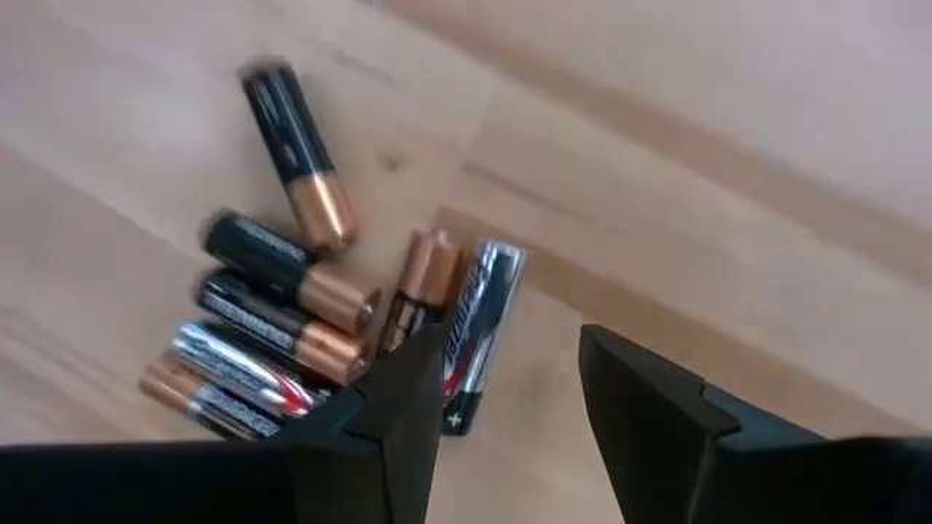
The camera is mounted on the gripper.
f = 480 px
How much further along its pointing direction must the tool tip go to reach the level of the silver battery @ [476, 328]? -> 0.8 cm
